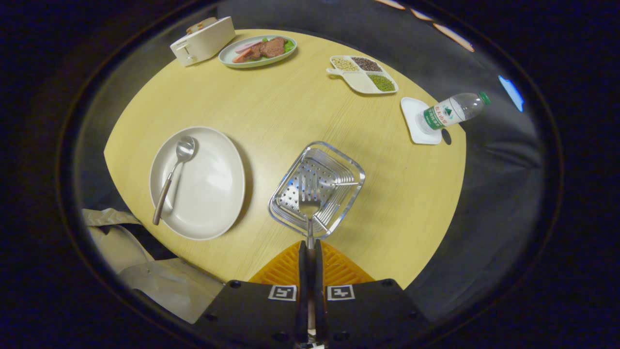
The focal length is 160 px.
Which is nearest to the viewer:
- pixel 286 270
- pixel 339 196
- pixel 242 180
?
pixel 286 270

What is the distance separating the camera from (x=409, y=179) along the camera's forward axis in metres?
0.287

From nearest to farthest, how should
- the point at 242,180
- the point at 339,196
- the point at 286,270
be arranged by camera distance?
1. the point at 286,270
2. the point at 242,180
3. the point at 339,196

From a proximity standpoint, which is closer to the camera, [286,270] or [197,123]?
[286,270]

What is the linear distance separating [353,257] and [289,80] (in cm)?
43.1

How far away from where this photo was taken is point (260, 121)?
0.850ft

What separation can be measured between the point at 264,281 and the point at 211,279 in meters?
0.298

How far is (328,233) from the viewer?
0.255m

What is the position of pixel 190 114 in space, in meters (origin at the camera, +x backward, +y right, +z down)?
(-0.239, -0.269, -0.168)

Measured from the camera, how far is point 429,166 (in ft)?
0.963

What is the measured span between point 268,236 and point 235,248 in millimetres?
76

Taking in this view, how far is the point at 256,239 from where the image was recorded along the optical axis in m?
0.252

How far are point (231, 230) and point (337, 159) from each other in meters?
0.240

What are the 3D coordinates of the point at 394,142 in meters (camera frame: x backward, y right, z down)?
(-0.287, 0.167, -0.091)

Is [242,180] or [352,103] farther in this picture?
[352,103]

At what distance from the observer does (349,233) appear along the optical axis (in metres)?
0.268

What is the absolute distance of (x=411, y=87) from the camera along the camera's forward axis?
312 millimetres

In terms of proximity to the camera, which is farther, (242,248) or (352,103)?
(352,103)

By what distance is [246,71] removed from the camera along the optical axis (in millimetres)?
258

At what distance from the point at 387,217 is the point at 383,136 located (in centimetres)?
18.4

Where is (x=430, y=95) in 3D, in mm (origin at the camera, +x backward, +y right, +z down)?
(-335, 393, -327)

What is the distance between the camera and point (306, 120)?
0.883 feet

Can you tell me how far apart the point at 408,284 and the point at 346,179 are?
1.268 feet
